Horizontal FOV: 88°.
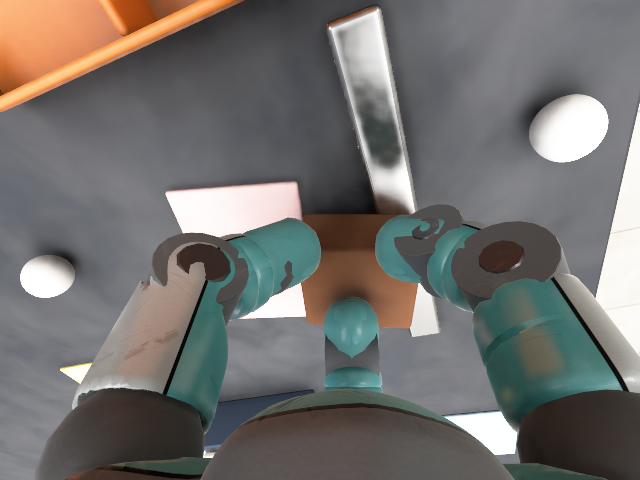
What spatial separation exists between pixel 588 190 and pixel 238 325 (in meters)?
0.195

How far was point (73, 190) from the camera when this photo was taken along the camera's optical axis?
15.2 cm

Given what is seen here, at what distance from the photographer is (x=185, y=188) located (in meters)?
0.149

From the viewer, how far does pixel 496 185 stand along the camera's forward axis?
0.466 ft

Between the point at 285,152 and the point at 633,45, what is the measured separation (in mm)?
123

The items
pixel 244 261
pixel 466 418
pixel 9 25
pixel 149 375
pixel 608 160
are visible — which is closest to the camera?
pixel 149 375

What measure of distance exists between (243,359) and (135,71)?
18.6 centimetres

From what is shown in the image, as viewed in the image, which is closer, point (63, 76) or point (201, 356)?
point (201, 356)

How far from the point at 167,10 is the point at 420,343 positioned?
0.210 meters

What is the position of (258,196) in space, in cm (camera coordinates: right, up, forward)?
(-2.7, 1.9, 14.7)

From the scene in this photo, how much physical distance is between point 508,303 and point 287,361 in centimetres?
19.4

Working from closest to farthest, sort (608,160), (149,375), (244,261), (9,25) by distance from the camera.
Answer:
1. (149,375)
2. (244,261)
3. (9,25)
4. (608,160)

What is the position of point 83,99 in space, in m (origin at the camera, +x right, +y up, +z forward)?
(-0.090, 0.053, 0.127)

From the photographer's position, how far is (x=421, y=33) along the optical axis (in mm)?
109

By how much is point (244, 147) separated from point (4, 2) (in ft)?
0.275

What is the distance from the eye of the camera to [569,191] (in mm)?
143

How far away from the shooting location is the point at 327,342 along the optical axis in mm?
132

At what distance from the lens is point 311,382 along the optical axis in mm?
252

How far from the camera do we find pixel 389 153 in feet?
0.423

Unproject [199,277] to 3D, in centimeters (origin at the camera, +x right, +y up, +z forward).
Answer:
(-2.8, -0.9, 7.6)

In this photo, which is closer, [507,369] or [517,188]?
[507,369]

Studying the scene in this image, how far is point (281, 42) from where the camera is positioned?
0.367 feet
